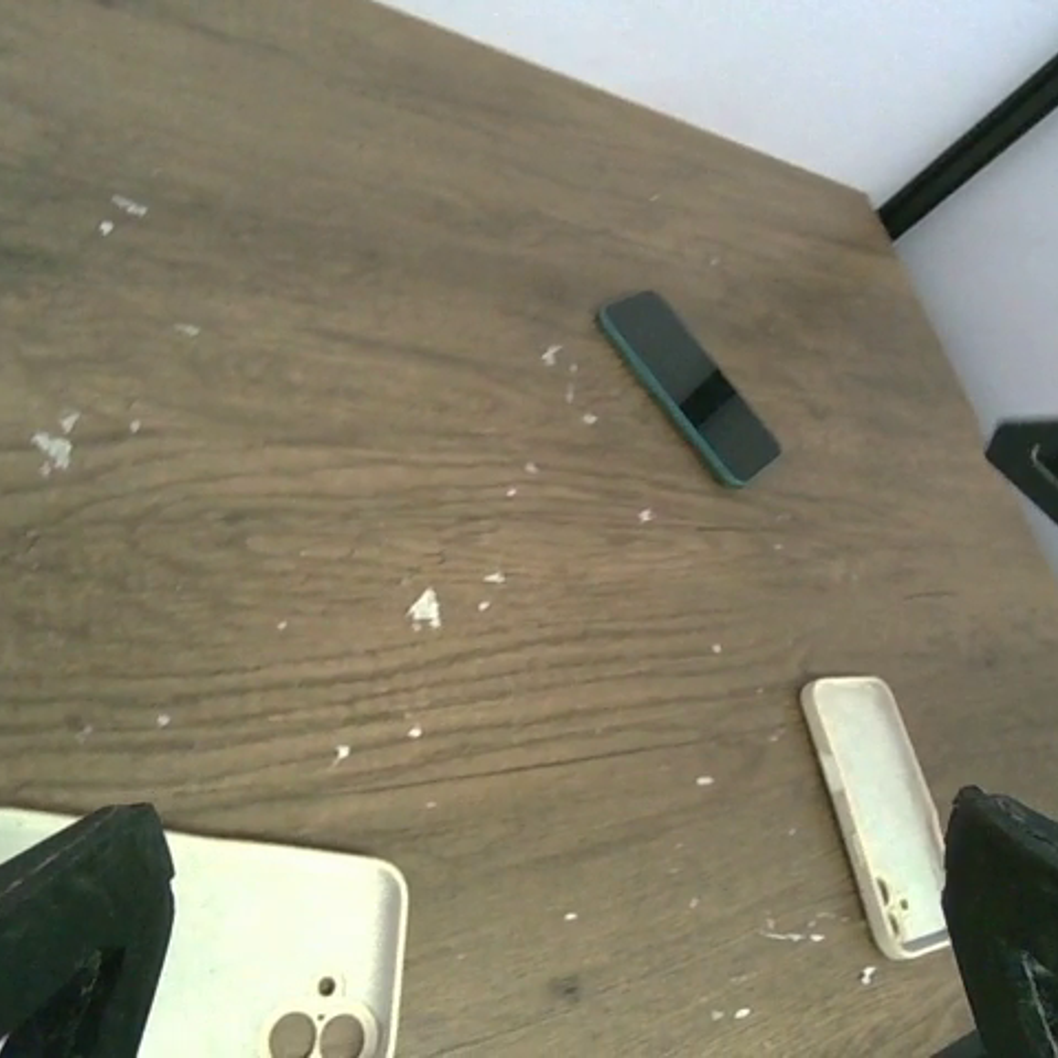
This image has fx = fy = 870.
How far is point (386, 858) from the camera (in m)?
0.335
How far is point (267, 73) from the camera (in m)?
0.497
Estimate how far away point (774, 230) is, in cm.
75.7
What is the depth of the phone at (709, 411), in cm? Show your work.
Real size: about 14.5 cm
Edge pixels: (620, 301), (758, 473)
Apparent size = sqrt((758 - 620)^2 + (473 - 301)^2) = 221 px
Depth = focal length * real size / apparent size = 870 * 14.5 / 221 = 57.1 cm
